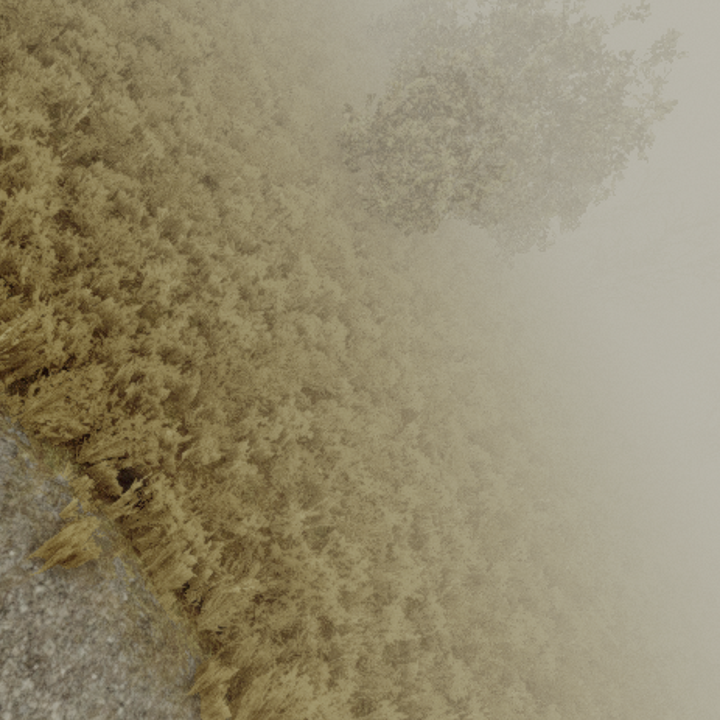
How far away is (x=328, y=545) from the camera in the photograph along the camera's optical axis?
6.04 metres

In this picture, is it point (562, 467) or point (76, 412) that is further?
point (562, 467)

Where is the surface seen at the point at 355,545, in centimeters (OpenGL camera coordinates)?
(-8, -214, -587)

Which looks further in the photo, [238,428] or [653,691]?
[653,691]

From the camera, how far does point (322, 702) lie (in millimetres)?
4465

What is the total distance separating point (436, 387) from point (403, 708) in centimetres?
526

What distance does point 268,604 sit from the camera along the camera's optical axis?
5318 mm

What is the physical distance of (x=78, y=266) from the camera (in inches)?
203

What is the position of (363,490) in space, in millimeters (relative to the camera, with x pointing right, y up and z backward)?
(14, -1747, -6784)

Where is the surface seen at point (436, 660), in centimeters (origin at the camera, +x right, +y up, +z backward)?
(98, -397, -684)

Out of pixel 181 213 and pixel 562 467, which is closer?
pixel 181 213

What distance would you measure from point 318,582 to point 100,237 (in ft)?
14.4

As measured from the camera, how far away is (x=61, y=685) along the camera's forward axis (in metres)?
3.13

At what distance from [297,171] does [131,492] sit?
24.0 ft

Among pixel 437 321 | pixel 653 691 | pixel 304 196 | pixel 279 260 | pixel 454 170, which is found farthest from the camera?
pixel 653 691

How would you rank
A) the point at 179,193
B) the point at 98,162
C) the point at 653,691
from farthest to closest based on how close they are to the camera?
the point at 653,691, the point at 179,193, the point at 98,162

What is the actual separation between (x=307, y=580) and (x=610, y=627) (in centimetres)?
1063

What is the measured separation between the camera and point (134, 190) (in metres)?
6.07

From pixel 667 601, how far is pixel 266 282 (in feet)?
58.8

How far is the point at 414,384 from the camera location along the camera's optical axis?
9.32 m

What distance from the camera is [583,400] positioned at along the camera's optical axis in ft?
70.3

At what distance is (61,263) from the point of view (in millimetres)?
4939
